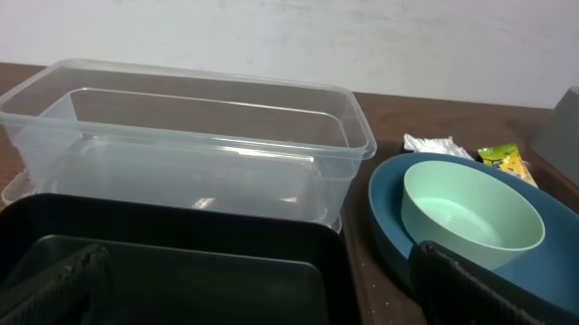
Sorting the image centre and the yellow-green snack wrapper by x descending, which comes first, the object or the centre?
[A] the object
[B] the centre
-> [A]
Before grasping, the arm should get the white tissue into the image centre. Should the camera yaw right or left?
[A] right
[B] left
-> [A]
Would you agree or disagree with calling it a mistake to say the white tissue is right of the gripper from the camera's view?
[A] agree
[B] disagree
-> [B]
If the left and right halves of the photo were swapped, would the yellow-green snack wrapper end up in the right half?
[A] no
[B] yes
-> [A]
